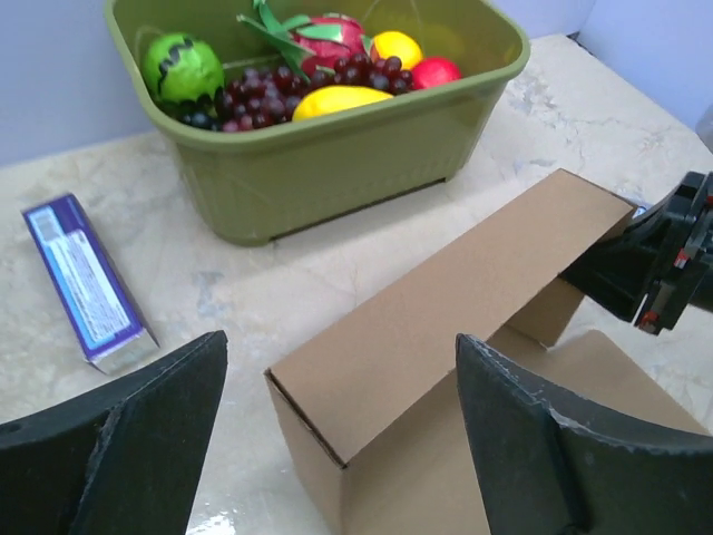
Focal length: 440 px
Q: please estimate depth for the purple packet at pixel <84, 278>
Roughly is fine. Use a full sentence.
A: The purple packet at pixel <84, 278> appears at a camera distance of 0.38 m.
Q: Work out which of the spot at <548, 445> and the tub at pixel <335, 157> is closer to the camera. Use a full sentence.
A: Looking at the spot at <548, 445> and the tub at pixel <335, 157>, what sits nearer the lens is the spot at <548, 445>.
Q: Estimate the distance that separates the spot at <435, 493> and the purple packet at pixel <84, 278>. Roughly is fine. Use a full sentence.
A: The spot at <435, 493> and the purple packet at pixel <84, 278> sit about 0.35 m from each other.
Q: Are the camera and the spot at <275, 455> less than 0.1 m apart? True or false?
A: False
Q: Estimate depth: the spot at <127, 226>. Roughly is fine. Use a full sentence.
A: From the lens, the spot at <127, 226> is about 0.46 m away.
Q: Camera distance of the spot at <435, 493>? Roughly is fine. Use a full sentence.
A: Looking through the camera, the spot at <435, 493> is about 0.35 m away.
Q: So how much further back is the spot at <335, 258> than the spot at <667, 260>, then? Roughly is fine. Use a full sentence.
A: The depth offset of the spot at <335, 258> relative to the spot at <667, 260> is 0.20 m.
